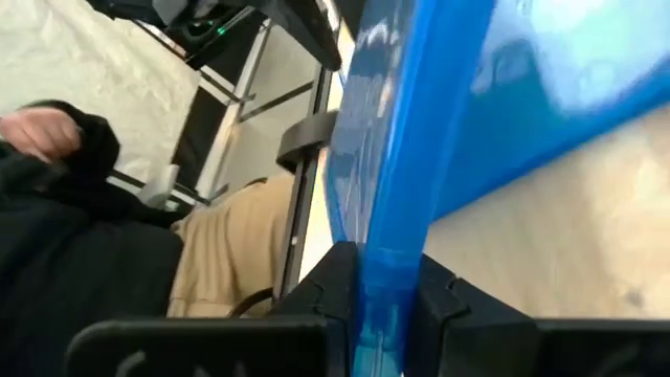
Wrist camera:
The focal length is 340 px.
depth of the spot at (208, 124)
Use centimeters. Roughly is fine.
I'd estimate 230 cm.

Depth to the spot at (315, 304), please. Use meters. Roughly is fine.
Looks like 0.06 m.

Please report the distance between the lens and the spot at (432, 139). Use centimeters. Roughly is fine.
Maybe 6 cm.

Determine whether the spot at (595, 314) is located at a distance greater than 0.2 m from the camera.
No

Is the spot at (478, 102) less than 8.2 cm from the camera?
No

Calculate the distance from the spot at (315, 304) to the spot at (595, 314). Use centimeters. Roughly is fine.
About 9 cm, straight-line.

